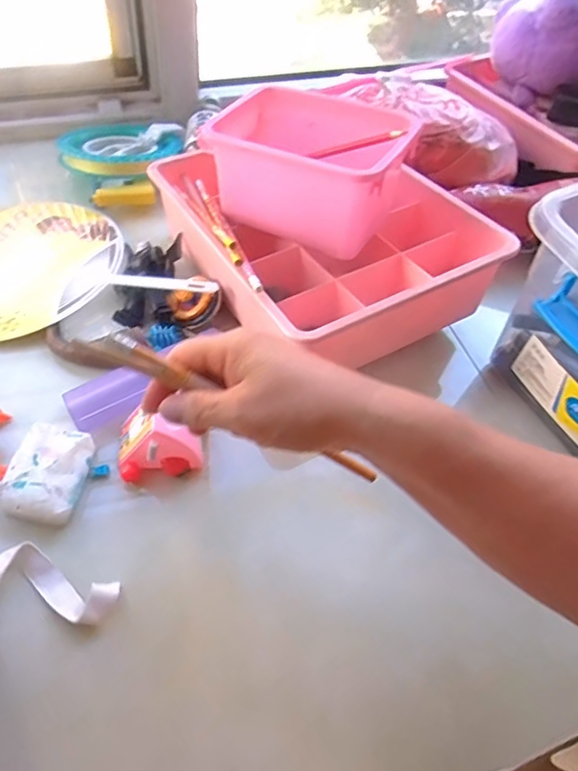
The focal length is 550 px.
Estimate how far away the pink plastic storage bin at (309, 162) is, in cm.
50.8
